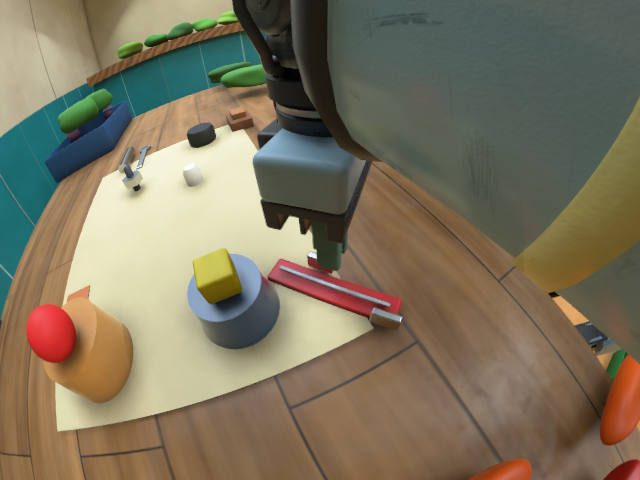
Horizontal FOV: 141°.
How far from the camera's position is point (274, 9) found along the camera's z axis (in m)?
0.075

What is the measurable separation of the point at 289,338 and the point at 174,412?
137 millimetres

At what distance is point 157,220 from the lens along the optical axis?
357 mm

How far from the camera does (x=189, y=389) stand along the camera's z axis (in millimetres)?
192

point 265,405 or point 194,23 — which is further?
point 194,23

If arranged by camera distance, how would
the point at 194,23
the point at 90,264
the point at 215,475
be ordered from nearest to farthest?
the point at 215,475
the point at 90,264
the point at 194,23

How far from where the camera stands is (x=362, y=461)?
0.495 ft

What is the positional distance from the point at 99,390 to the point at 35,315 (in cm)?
9.7

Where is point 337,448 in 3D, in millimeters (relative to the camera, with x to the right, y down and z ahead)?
(14, 166, 160)

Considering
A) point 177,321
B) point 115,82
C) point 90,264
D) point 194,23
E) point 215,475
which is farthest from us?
point 194,23

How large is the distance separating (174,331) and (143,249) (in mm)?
155

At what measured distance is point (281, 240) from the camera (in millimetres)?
311

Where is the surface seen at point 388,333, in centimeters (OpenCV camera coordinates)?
(6.4, 8.7, 22.7)

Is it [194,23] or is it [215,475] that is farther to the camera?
[194,23]

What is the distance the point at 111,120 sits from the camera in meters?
0.639

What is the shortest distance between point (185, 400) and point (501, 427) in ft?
0.942

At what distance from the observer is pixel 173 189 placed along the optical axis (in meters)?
0.412

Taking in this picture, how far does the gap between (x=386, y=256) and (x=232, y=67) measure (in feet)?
3.371

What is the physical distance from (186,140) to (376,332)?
2.013 feet

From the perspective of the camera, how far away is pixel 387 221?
1.071 ft

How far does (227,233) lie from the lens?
326 mm

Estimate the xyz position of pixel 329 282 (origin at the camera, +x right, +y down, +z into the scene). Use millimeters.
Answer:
(10, 43, 261)
